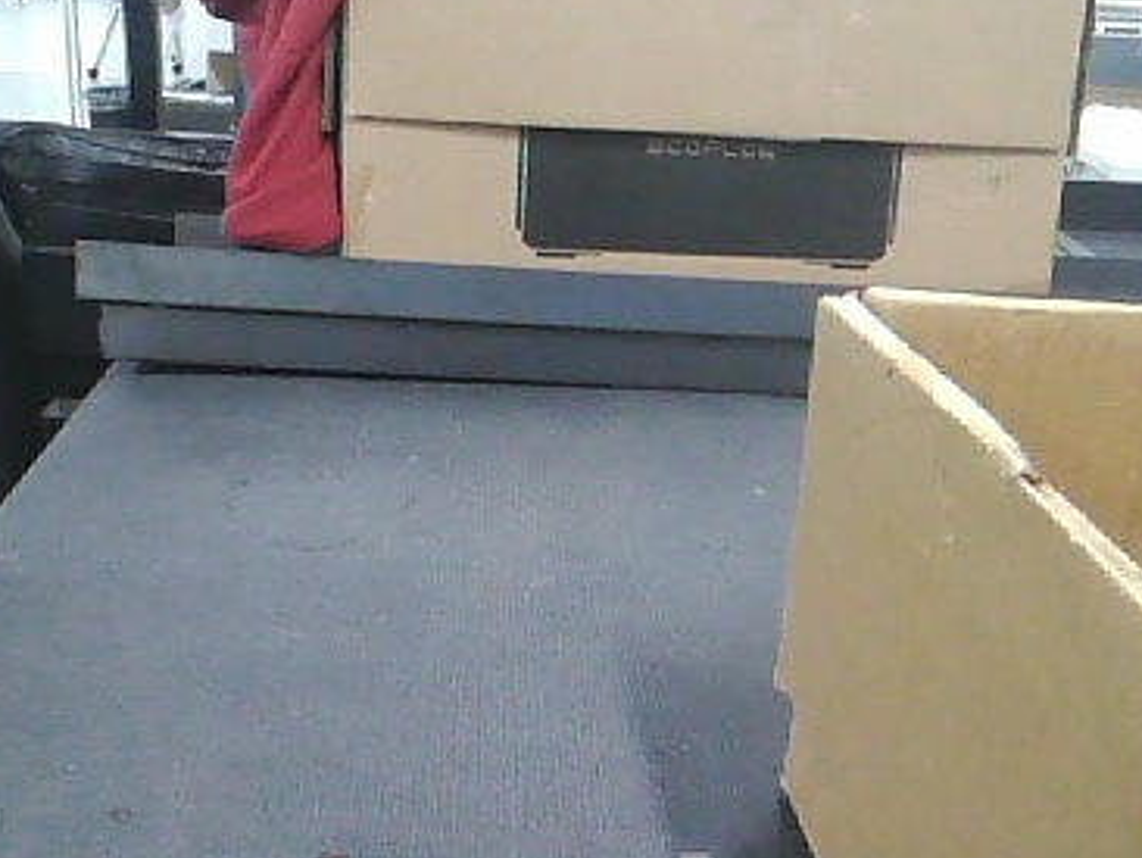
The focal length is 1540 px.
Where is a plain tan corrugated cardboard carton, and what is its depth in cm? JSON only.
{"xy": [747, 39], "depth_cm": 93.1}
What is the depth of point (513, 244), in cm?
95.5
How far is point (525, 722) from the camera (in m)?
0.62
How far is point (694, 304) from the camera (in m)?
0.97
